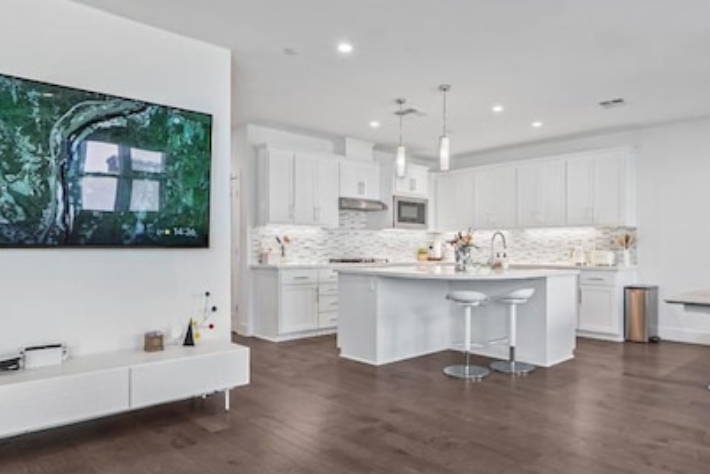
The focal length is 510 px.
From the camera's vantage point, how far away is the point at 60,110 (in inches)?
138

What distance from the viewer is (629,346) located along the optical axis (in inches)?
230

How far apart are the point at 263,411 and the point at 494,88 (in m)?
3.70

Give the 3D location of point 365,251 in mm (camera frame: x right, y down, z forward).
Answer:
(202, 223, 7989)

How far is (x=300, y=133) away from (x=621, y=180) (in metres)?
4.39

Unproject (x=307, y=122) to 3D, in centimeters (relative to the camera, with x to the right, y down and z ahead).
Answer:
(-57, -147, 669)

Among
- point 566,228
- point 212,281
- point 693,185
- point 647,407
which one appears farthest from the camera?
point 566,228

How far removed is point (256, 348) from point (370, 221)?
2840 millimetres

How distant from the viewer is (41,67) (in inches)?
139

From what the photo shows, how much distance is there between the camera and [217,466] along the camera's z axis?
2.82m

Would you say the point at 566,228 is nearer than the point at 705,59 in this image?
No

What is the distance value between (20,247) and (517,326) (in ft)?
13.6

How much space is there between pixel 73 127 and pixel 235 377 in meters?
1.98

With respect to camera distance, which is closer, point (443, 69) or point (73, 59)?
point (73, 59)

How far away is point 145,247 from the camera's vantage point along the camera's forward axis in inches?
151

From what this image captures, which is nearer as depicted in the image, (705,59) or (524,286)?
(705,59)

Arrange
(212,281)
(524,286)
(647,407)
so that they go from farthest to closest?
(524,286)
(212,281)
(647,407)

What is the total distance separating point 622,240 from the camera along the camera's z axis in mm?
6579

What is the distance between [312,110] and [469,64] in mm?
2233

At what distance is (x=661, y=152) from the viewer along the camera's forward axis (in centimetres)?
626

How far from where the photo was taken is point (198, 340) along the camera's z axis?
4057 millimetres

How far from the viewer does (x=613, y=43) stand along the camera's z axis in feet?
12.6

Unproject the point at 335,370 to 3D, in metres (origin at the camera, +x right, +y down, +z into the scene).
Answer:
(-0.16, 1.27, 4.85)
